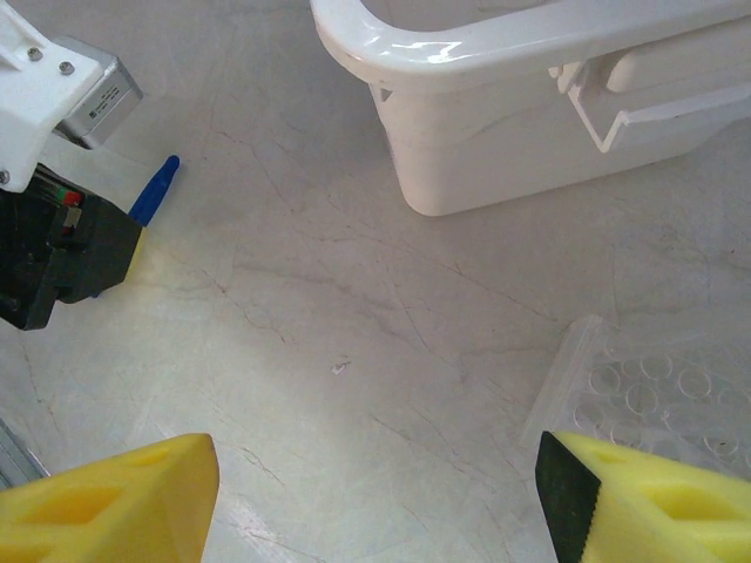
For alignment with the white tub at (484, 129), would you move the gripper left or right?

right

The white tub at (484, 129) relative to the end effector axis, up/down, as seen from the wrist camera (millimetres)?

47 up

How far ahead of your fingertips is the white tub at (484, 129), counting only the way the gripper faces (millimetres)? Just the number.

118

